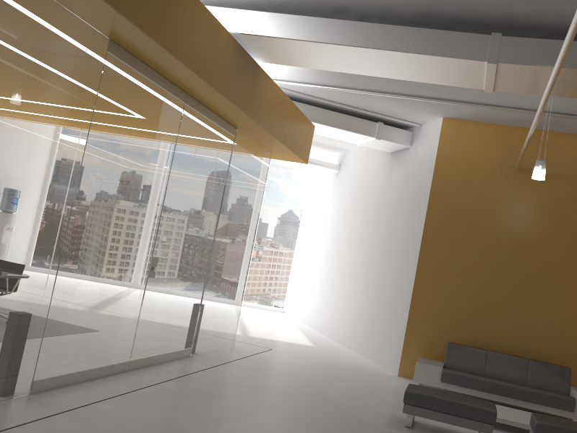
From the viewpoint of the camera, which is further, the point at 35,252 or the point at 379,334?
the point at 379,334

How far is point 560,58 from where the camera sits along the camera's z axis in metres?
5.49

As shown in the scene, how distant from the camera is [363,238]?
13.6 m

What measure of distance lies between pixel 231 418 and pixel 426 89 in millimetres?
5822

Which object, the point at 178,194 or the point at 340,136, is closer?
the point at 178,194

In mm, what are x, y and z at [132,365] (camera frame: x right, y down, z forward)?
(-1792, 1715, 7495)

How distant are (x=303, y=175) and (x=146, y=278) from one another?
38.3 ft

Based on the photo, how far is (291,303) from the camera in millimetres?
18133

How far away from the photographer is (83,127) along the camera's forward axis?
19.1 feet

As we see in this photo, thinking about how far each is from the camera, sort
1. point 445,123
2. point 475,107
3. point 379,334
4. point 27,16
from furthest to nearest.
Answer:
point 379,334 → point 445,123 → point 475,107 → point 27,16

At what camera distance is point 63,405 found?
5.62 meters

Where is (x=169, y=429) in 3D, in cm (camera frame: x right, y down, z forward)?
(-100, 180, 549)

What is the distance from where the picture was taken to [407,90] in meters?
9.90

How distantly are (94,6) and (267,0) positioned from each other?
2766 millimetres

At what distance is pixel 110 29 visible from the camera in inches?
224

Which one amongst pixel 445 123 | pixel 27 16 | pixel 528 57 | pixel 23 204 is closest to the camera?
pixel 27 16

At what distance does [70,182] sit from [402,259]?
7059mm

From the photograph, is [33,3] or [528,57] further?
[528,57]

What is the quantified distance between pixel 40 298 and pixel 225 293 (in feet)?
14.5

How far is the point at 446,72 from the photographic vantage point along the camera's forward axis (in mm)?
7244

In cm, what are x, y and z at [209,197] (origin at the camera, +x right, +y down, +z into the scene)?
(-108, -26, 877)

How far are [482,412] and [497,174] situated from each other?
16.2 feet

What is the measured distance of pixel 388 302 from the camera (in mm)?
11714
